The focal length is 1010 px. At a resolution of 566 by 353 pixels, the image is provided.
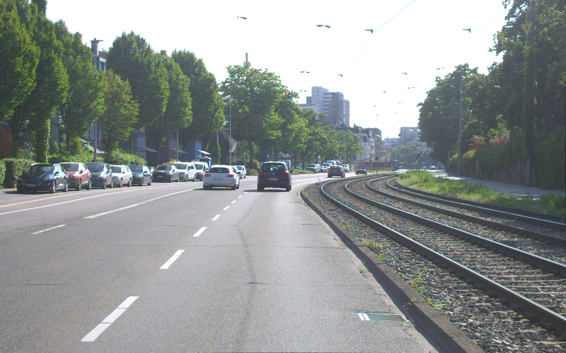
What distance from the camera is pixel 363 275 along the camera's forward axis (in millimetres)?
14289

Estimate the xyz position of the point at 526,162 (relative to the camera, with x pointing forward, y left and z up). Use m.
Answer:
(68.75, -16.72, 0.68)

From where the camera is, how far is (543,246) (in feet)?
64.7

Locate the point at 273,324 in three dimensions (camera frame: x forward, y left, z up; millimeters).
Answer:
(9743, 70, -1451)

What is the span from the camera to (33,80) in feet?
173

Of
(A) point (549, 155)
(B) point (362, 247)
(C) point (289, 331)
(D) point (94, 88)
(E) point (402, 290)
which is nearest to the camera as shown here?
(C) point (289, 331)

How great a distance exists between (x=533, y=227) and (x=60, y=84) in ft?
125

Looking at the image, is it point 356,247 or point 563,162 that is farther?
point 563,162

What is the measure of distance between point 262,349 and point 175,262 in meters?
7.38

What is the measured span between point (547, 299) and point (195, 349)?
5652 millimetres

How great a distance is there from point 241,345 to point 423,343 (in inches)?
64.2

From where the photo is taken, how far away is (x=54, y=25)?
6001 cm

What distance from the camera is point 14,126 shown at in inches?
2561

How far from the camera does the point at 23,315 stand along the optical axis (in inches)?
401

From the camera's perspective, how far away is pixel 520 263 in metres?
16.8

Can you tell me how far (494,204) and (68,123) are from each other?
135 feet

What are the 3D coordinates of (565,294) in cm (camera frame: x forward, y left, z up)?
(1286, -361, -154)

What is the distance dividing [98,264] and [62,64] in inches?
1779

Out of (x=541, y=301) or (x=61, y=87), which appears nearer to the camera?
(x=541, y=301)

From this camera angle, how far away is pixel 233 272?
14246 millimetres

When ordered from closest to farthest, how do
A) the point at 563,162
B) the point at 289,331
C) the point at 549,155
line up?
1. the point at 289,331
2. the point at 563,162
3. the point at 549,155

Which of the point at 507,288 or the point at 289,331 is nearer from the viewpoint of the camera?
the point at 289,331

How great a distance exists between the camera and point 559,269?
49.5 feet
